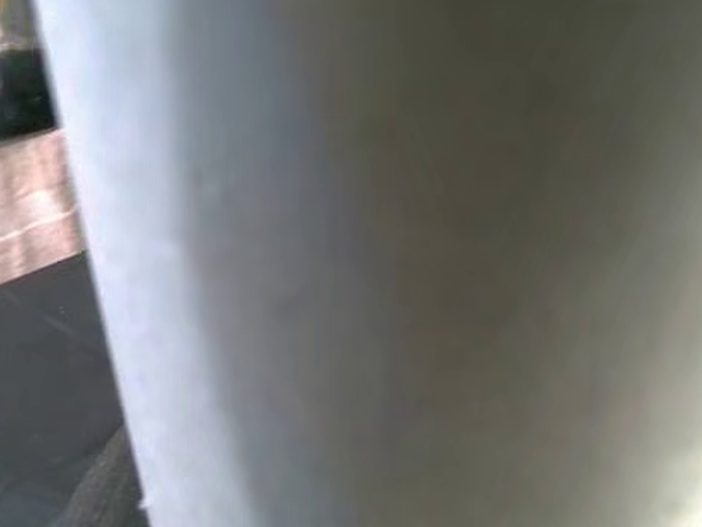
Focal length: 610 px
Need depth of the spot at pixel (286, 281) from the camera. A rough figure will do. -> 50 mm.
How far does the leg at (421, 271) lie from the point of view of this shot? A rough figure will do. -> 48 mm.
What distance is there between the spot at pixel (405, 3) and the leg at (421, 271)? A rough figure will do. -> 19 mm.
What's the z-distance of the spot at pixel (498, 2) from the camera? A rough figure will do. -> 43 mm.
